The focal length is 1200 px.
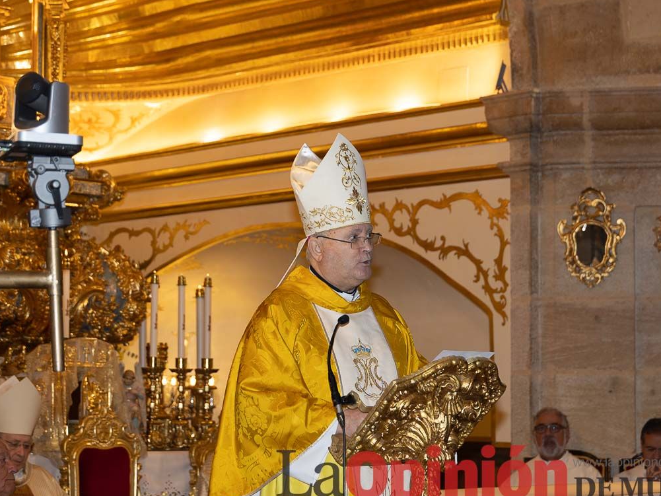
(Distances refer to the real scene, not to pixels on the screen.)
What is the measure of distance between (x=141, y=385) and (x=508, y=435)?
78.0 inches

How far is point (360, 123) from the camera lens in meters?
7.33

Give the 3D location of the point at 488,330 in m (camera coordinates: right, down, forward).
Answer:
(0.90, 0.47, 6.77)

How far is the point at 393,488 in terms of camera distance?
2924 mm

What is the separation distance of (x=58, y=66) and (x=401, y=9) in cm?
243

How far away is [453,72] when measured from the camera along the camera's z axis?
7.13m

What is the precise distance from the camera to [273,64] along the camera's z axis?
844cm

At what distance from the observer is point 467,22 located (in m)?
7.17

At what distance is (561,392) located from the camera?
5770mm

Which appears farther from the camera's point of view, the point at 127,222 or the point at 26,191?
the point at 127,222

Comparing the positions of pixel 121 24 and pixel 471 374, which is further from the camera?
pixel 121 24

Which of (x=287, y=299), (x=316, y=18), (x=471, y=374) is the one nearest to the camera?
(x=471, y=374)

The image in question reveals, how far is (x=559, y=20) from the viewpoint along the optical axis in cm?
589

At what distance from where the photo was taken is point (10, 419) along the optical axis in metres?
4.32

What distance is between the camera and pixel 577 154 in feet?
19.2

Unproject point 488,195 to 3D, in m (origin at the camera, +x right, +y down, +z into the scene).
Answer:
(0.85, -0.28, 6.49)

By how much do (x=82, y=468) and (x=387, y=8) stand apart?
12.4 feet

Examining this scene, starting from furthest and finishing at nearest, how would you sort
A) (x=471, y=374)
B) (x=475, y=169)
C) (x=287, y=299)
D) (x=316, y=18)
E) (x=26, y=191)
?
(x=316, y=18) → (x=475, y=169) → (x=26, y=191) → (x=287, y=299) → (x=471, y=374)

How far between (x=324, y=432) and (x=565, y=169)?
330 cm

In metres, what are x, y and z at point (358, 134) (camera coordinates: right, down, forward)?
(0.17, -0.69, 7.33)

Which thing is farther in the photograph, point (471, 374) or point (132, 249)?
point (132, 249)

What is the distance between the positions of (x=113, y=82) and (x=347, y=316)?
7.02 meters

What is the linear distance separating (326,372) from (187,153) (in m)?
5.65
